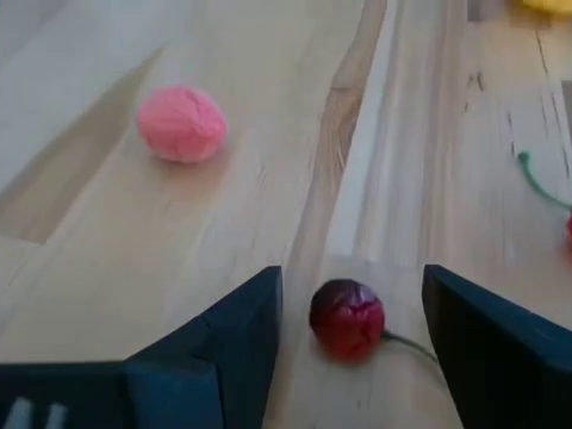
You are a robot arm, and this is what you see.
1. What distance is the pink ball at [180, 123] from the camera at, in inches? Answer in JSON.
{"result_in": 5.3}
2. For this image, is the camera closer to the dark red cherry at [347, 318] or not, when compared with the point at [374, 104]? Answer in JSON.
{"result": true}
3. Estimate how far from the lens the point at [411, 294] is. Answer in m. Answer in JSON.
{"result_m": 0.118}
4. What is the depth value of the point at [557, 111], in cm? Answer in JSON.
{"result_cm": 15.7}
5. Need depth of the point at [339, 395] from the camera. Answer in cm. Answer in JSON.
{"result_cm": 10.5}
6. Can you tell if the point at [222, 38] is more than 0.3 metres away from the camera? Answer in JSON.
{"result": false}
